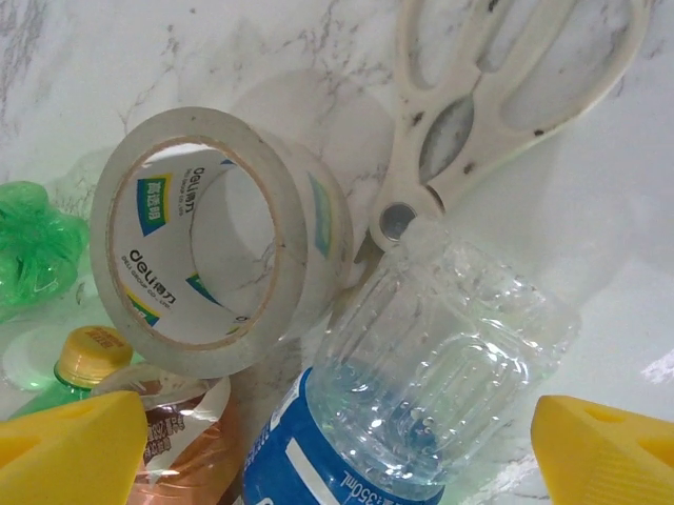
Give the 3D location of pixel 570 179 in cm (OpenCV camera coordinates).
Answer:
(8.6, -2.8, 15.1)

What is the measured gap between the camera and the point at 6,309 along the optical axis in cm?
20.5

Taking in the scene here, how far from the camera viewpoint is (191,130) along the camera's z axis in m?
0.15

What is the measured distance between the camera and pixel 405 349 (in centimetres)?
11.5

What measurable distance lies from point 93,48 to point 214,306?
16.1 centimetres

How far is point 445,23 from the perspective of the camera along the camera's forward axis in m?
0.16

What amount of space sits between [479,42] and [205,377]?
0.16 metres

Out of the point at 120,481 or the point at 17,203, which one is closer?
the point at 120,481

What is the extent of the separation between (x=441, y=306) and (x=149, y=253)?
136 mm

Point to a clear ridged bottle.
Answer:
(442,363)

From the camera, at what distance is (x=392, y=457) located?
12.0 centimetres

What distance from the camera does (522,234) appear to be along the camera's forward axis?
158 mm

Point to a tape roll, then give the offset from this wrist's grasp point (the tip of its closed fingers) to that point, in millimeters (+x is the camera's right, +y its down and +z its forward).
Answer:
(212, 245), offset (-63, -41, 115)

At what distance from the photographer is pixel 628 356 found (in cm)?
14.8

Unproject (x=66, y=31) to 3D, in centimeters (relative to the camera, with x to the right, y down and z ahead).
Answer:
(-15.4, -12.9, 23.5)

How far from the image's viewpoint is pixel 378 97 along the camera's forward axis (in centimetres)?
17.4

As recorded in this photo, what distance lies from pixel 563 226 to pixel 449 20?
0.09m

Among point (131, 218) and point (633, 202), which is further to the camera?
point (131, 218)

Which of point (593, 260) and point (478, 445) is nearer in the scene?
point (478, 445)
